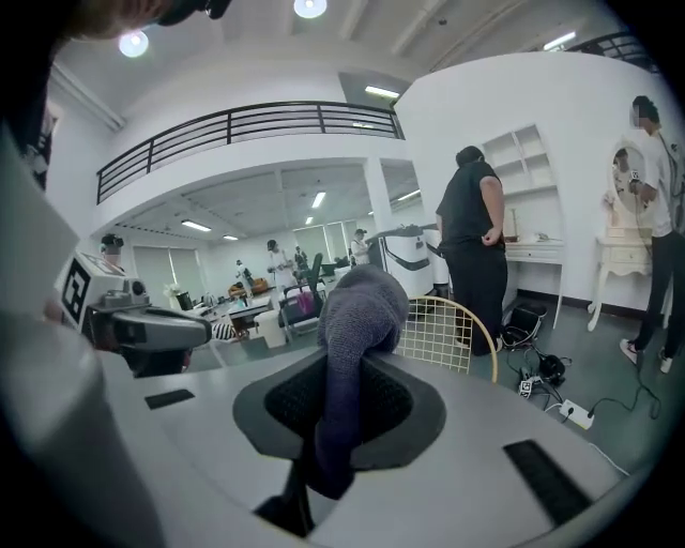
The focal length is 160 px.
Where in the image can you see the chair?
[451,332]

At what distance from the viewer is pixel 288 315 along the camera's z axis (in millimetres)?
1560

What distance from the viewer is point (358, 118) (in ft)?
7.923

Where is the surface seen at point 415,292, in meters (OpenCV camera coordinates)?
(0.830, 0.262, 1.777)

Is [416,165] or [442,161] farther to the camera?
[416,165]

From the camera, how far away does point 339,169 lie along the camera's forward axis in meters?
3.142

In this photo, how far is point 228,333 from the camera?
218.7 cm

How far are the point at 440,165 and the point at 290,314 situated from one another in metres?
2.938

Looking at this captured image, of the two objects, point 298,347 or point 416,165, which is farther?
point 416,165

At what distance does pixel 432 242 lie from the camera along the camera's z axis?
6.715ft

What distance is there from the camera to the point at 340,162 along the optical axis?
2.384 m

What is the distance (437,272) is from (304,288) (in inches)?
72.06

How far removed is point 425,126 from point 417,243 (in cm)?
213.1

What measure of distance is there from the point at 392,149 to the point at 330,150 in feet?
3.857

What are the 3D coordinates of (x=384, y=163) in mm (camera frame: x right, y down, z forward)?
(751, -1961, 2629)

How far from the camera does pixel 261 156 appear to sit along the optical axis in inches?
74.03

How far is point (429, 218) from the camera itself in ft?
8.672

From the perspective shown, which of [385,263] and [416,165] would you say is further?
[416,165]

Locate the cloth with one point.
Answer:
[359, 306]
